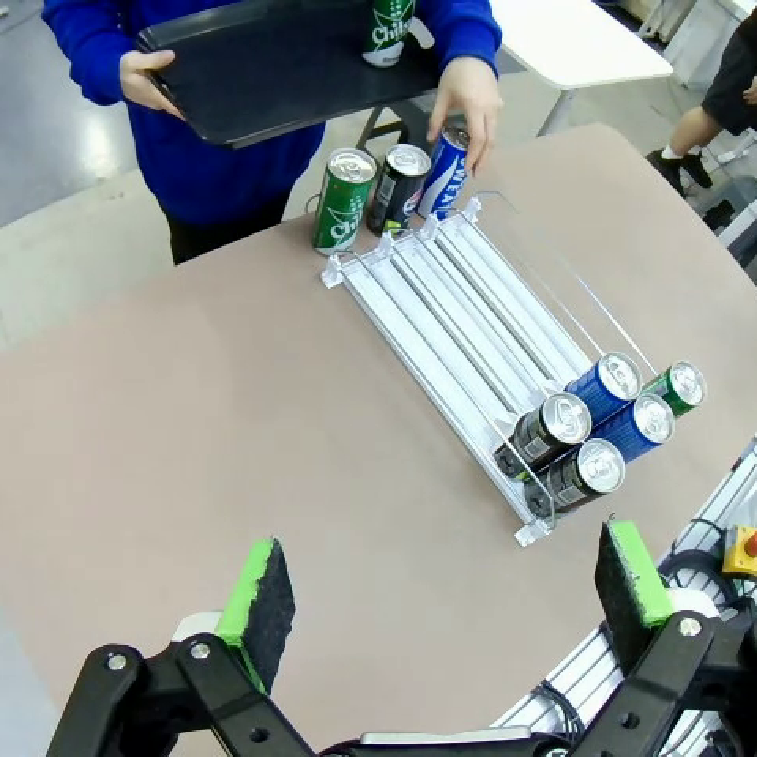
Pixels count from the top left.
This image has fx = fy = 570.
How far back from the lens is the blue Pocari Sweat can at pixel 637,429? Use cm. Round it. 51
Give your best guess for how wide the green can at pixel 349,174 is. Use cm. Round it. 5
I need the actual distance from the blue Pocari Sweat can at pixel 637,429 to the black tray at pixel 265,70, not the on-screen one. Use cm. Round it. 56
Tell me the distance from the viewpoint to the green can at pixel 349,174. Use cm. Round it. 56
